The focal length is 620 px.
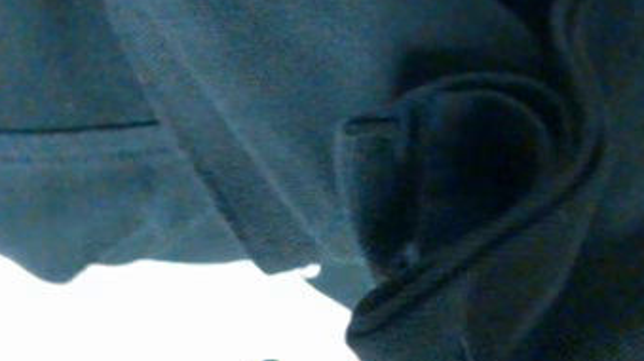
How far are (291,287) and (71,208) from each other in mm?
76

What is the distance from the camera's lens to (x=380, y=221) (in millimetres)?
117

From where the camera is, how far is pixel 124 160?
0.461 ft

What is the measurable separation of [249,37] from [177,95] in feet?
0.071

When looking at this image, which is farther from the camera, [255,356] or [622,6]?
[255,356]

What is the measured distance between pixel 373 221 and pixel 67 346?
153 millimetres

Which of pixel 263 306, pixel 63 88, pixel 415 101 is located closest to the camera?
pixel 415 101

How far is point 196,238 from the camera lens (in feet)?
0.505

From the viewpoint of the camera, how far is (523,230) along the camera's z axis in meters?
0.102

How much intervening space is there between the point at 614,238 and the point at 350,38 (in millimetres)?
72

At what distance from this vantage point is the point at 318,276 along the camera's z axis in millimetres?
190

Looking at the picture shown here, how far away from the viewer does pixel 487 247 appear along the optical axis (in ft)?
0.324

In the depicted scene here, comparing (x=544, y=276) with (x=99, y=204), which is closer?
(x=544, y=276)

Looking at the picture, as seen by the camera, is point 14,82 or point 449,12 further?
point 14,82

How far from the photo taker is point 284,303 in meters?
0.200

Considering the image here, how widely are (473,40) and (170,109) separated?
0.211 feet

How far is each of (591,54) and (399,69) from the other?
4.3cm

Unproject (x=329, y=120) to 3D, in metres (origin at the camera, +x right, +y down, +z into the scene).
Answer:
(0.002, -0.012, 0.122)

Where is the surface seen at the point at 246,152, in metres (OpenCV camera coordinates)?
(-0.016, -0.006, 0.132)

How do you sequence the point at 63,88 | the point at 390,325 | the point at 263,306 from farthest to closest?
the point at 263,306, the point at 63,88, the point at 390,325

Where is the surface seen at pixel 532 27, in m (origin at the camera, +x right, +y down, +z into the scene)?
(0.047, -0.034, 0.132)

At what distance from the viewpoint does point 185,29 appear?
123 millimetres

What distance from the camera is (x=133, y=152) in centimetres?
14.0
